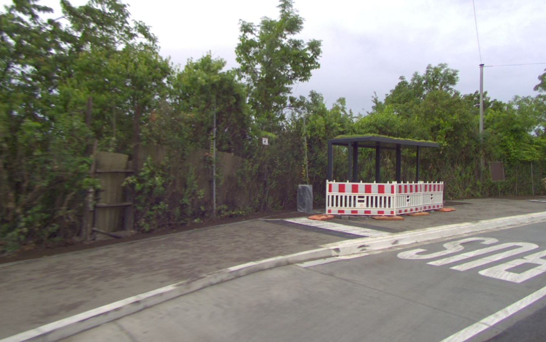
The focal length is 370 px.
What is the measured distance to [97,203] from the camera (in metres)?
6.63

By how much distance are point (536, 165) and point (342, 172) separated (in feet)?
67.9

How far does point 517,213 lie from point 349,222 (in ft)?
24.7

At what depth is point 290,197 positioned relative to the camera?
42.7 ft

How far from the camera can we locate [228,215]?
33.1ft

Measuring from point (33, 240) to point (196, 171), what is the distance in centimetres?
388

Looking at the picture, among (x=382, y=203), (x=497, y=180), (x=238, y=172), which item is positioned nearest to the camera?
(x=238, y=172)

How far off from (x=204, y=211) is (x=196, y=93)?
9.34ft

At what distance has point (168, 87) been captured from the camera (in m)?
10.3

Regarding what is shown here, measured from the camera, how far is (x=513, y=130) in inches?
1029

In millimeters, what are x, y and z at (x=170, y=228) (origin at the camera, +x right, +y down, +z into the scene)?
(-2240, 1208, 8114)

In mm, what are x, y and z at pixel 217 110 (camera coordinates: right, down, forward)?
(-1432, -1492, 9614)

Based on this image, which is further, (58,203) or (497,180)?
(497,180)

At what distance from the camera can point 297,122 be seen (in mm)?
14700

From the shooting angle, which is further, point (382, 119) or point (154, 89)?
point (382, 119)

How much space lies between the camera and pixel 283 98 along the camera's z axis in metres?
15.0

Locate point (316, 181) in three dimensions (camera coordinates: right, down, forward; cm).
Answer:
(166, 37, 1434)

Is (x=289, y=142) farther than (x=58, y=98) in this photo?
Yes

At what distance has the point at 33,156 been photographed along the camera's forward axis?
20.8 feet

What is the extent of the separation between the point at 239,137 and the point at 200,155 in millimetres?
1943

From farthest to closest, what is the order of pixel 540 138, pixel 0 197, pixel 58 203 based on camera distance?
pixel 540 138 > pixel 58 203 > pixel 0 197

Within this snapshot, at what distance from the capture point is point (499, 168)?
24.8 meters

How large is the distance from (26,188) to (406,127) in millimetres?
17647
